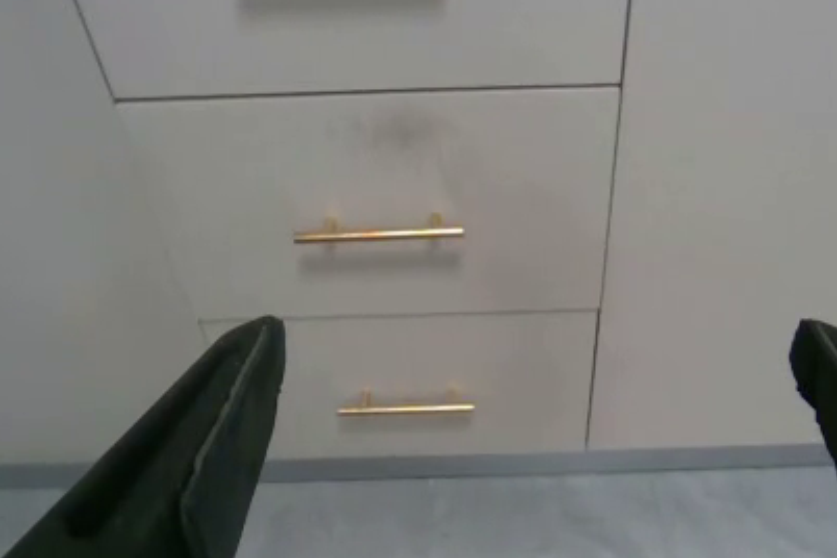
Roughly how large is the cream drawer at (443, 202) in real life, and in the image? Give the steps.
Actual span ≈ 39.9 cm
Endpoints: (166, 210), (609, 198)
Span in pixels = sqrt((609 - 166)^2 + (210 - 198)^2) = 443 px
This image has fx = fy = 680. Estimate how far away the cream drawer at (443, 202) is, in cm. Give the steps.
Depth = focal length * actual span / span in pixels = 680 * 39.9 / 443 = 61.2 cm
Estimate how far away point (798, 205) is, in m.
0.629
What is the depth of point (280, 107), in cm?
55.8
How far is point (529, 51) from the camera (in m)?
0.527
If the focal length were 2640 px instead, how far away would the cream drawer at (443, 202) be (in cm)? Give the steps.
Depth = focal length * actual span / span in pixels = 2640 * 39.9 / 443 = 237.8 cm
